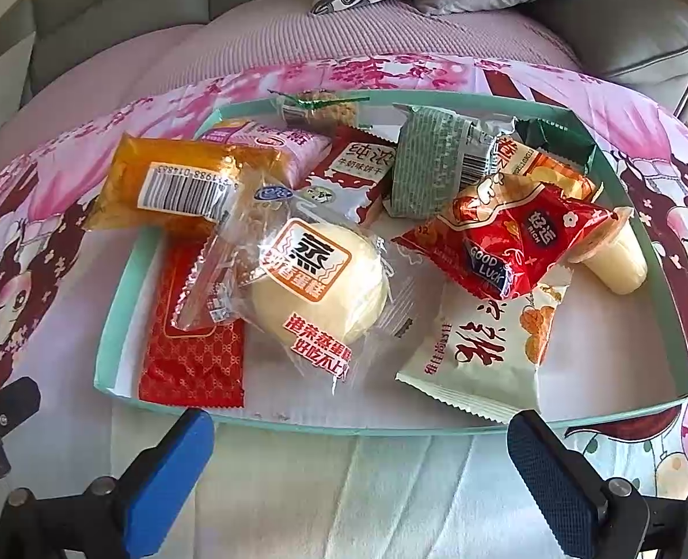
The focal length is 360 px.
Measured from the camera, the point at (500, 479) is 12 cm away.
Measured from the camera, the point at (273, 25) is 42 cm away.
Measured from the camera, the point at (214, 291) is 13 cm away.
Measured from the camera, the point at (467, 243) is 12 cm away.
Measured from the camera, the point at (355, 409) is 14 cm away.
